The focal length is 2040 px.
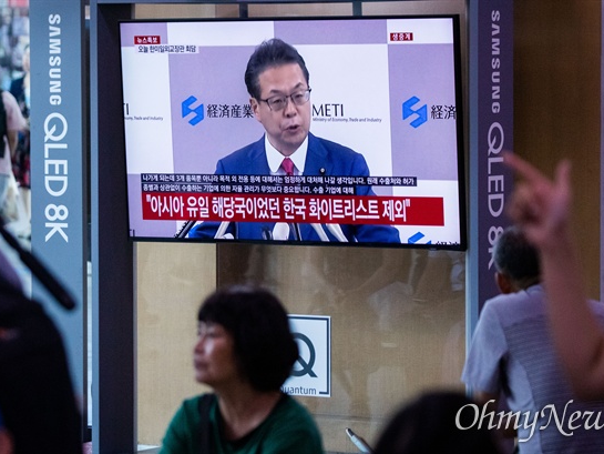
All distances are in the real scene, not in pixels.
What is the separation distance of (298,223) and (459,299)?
0.92 metres

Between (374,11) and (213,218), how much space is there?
49.3 inches

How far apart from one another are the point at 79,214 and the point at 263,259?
0.97 meters

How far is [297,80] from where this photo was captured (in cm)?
938

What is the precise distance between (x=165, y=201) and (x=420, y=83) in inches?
59.9

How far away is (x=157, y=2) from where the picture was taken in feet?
32.0

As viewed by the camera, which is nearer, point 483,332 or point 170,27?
point 483,332

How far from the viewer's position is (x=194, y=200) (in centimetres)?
979

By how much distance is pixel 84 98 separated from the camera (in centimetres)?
1022

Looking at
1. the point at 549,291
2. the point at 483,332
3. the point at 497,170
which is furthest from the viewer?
the point at 497,170

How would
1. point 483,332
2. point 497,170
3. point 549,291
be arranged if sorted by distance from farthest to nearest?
point 497,170, point 483,332, point 549,291

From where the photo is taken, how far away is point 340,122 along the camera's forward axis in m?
9.30

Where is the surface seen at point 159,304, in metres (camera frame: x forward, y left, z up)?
(10.65, 0.75, -0.40)

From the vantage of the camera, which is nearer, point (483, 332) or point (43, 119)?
point (483, 332)

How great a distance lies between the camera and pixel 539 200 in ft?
10.1

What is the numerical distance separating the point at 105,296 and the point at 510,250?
180 inches

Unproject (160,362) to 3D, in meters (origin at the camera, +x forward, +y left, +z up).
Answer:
(10.66, 0.74, -0.71)

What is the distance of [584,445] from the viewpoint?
5.29 meters

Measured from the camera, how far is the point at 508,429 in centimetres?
580

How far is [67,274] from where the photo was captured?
1031 cm

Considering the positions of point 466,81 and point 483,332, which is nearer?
point 483,332

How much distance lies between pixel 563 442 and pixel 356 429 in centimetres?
503

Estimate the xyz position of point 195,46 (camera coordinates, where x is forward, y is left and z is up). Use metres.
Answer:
(9.61, 0.50, 0.85)
